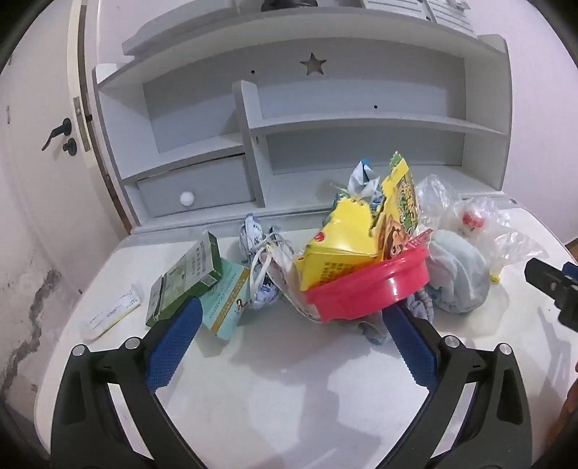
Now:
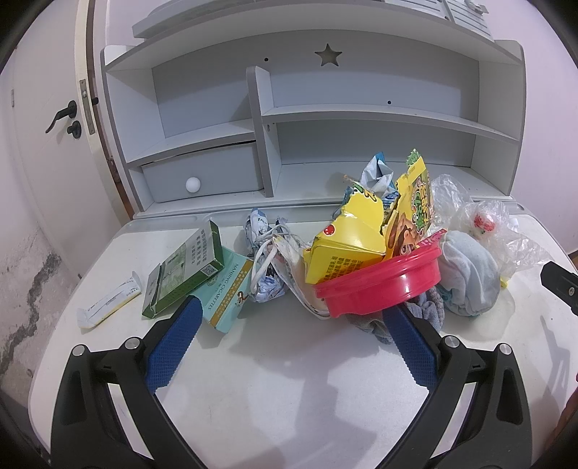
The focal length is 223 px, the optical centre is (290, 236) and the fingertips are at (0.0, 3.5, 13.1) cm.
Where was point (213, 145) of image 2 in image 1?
[205, 159]
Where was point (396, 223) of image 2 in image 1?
[384, 225]
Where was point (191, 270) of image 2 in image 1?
[191, 280]
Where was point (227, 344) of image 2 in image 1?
[228, 353]
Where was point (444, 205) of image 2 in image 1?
[432, 205]
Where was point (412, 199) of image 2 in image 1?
[398, 200]
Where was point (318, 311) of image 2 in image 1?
[312, 315]
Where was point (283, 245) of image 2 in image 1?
[277, 253]
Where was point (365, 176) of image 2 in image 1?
[352, 182]
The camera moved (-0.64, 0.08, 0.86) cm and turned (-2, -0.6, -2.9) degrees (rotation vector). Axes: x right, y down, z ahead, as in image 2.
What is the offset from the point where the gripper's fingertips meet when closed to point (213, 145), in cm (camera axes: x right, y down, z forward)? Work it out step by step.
Same point in image 1: (205, 159)
Lens distortion: too large to triangulate
Depth by eye ≈ 28.6 cm
Right of the camera ≈ -10.9 cm
Down from the camera ≈ -12.9 cm
From the fingertips = (right, down, depth) − fingertips = (-10.9, -12.9, 28.6) − (0.0, 3.5, 13.1) = (-10.9, -16.4, 15.5) cm
Between the fingers? no
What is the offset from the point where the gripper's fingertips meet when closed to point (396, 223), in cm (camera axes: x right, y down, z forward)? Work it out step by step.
Same point in image 1: (384, 225)
Lens distortion: too large to triangulate
Depth by eye ≈ 13.0 cm
Right of the camera ≈ 6.7 cm
Down from the camera ≈ -0.8 cm
From the fingertips = (right, down, depth) − fingertips = (6.7, -0.8, 13.0) − (0.0, 3.5, 13.1) = (6.7, -4.3, -0.1) cm
Between the fingers? no
